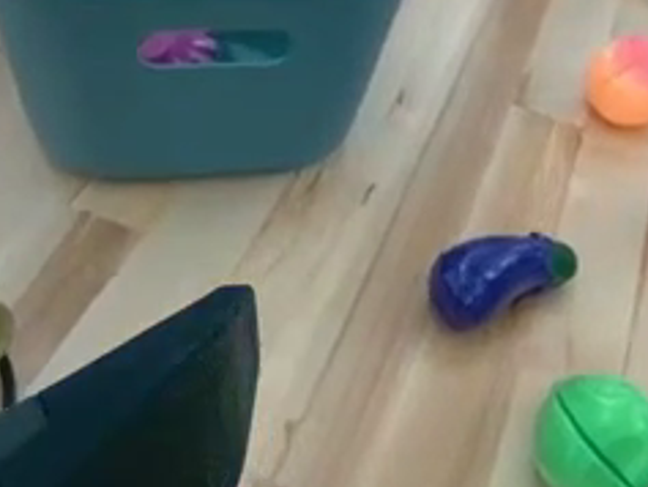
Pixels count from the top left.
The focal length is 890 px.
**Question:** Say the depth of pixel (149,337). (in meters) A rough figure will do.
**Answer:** 0.09

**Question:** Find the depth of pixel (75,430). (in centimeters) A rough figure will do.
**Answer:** 7

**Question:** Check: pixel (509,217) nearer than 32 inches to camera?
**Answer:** yes

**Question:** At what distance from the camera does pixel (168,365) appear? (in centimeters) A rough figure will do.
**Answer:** 8

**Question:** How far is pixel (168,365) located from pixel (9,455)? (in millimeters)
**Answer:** 19

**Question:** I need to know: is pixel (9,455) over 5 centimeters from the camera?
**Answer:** yes

